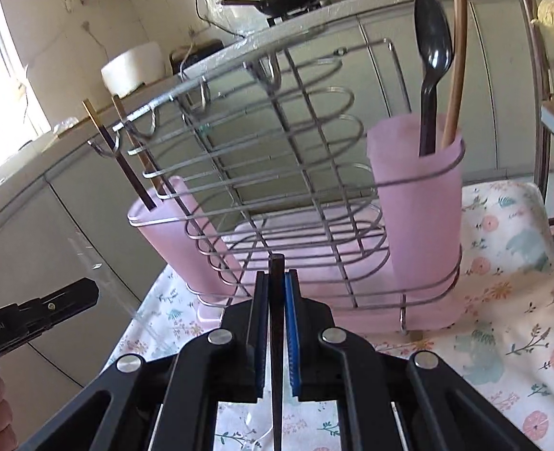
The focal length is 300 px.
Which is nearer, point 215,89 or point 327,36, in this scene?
point 327,36

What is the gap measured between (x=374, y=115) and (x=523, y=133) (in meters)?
0.589

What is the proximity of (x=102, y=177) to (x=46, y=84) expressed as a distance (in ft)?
2.595

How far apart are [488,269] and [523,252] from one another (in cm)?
4.0

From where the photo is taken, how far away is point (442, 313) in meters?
0.197

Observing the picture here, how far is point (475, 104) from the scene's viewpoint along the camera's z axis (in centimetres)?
77.6

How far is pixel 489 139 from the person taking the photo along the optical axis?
83.4cm

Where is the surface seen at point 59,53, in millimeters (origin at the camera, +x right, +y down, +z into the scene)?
(-1117, -852, 1009)

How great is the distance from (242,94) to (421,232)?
1047 millimetres

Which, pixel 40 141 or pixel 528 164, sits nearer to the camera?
pixel 528 164

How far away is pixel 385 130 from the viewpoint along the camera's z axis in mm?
171

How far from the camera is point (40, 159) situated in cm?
60.1

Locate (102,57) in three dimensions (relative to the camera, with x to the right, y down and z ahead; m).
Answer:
(-0.981, -0.913, 1.244)

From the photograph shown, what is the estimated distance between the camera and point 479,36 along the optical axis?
621mm

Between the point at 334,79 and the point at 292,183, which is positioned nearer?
the point at 334,79

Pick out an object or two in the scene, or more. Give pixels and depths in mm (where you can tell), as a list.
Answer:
- thin dark utensil [276,360]: 114 mm
- black spoon [431,71]: 131 mm
- clear utensil [251,446]

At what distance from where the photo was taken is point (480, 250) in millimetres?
244

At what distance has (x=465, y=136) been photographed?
86.6cm
